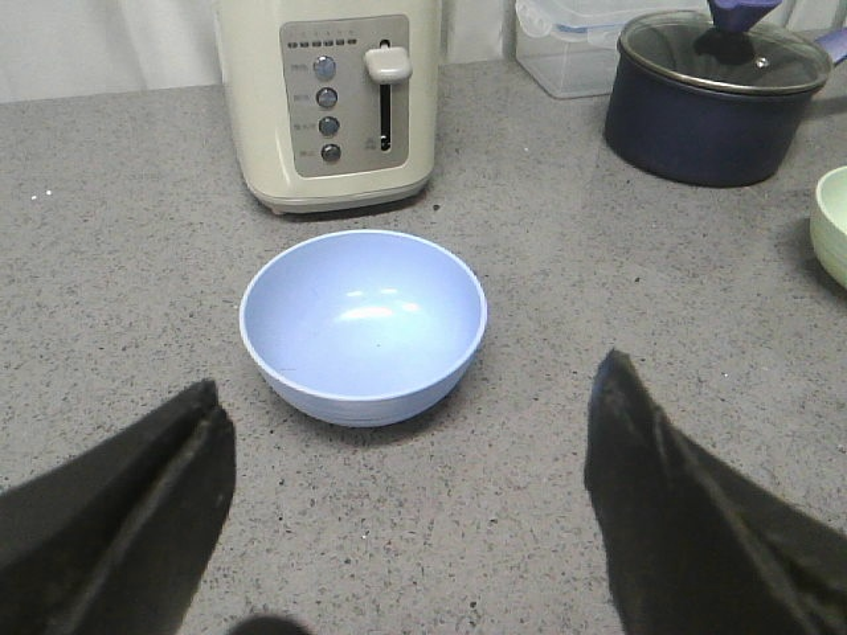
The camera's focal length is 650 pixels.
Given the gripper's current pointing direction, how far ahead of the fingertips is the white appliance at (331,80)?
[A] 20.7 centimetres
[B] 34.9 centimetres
B

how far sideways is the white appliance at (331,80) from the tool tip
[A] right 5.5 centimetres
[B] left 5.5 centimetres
B

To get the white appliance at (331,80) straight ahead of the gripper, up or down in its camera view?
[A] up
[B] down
A

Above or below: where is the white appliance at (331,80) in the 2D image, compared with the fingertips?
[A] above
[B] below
A

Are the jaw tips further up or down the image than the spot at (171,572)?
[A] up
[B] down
A

